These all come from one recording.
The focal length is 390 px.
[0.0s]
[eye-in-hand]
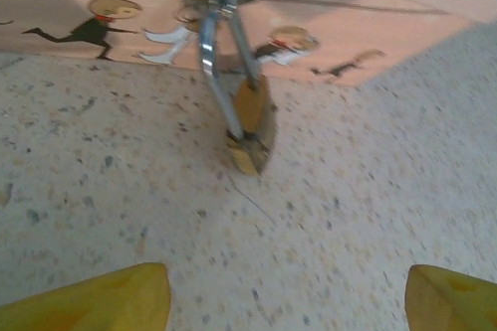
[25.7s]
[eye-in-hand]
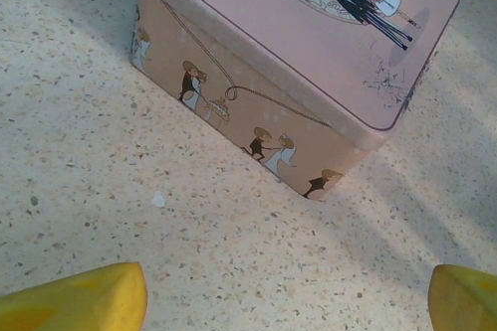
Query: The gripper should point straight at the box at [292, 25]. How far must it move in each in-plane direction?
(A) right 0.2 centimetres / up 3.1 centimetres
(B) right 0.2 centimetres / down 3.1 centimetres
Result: A
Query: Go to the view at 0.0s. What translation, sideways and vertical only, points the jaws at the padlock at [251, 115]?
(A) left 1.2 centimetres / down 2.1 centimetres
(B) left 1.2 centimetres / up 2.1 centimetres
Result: B
